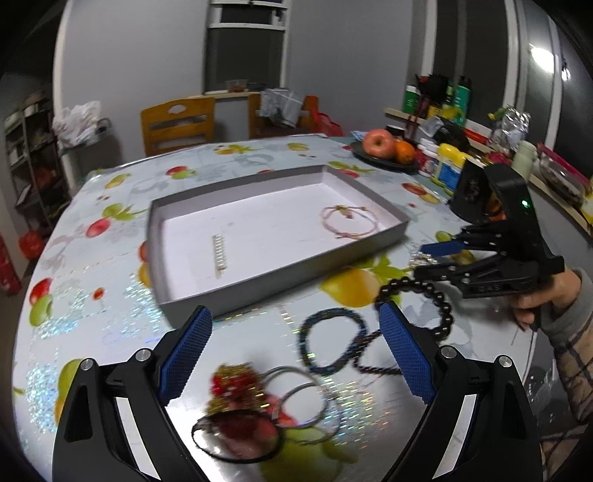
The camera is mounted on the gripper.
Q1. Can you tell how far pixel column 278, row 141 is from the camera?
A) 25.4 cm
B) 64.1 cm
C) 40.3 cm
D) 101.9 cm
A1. B)

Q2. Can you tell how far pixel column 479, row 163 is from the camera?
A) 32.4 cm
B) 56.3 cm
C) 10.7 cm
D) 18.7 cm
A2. A)

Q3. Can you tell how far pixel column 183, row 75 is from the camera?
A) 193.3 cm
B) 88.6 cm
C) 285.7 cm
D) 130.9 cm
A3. B)

